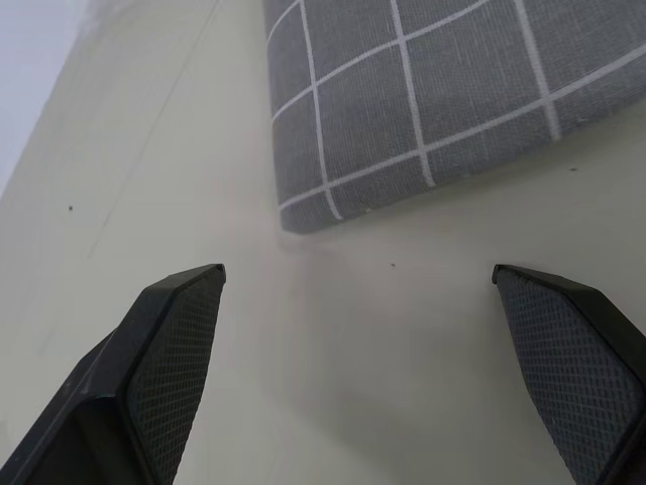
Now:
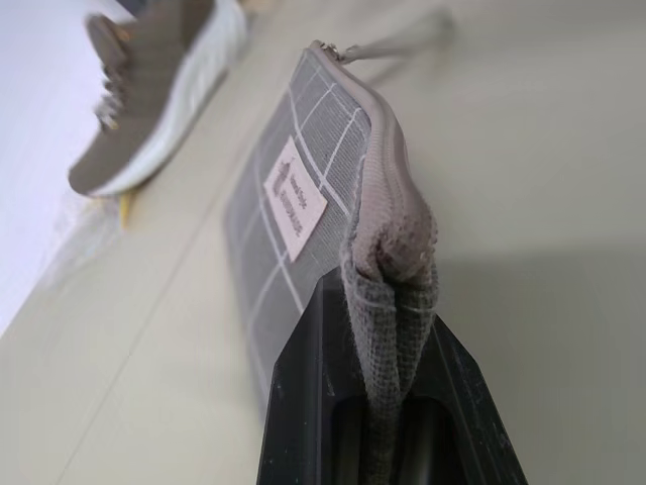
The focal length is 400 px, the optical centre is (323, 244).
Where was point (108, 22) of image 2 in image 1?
out of view
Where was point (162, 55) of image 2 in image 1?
out of view
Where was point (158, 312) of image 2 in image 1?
[211, 23]
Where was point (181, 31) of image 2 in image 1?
out of view
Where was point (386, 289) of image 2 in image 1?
moved
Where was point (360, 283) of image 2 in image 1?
moved
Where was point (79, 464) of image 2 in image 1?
[147, 158]
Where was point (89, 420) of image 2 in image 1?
[151, 127]
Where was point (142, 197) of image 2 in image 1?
out of view
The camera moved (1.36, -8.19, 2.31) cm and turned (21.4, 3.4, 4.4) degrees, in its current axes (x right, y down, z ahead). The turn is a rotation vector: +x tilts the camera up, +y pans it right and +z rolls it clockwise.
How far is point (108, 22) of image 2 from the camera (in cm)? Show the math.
Match in image 1: out of view, so can't triangulate
Depth by eye ≈ 38.4 cm
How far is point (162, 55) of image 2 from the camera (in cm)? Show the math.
Match in image 1: out of view, so can't triangulate
Depth by eye ≈ 39.8 cm
